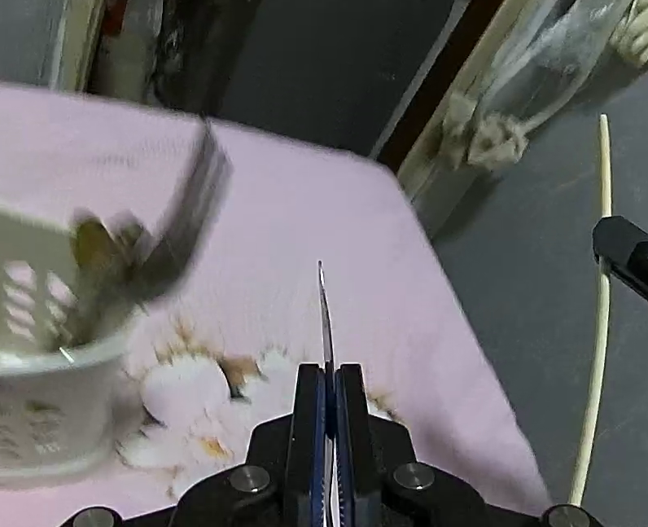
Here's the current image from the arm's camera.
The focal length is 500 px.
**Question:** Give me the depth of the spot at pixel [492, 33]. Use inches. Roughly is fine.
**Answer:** 33 in

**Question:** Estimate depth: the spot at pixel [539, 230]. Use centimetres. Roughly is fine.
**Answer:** 88 cm

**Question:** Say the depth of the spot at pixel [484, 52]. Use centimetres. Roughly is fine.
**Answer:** 85 cm

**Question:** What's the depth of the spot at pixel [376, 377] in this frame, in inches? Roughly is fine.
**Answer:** 14 in

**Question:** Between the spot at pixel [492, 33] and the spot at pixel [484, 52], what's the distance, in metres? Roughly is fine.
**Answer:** 0.04 m

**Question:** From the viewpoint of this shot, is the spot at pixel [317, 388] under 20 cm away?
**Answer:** yep

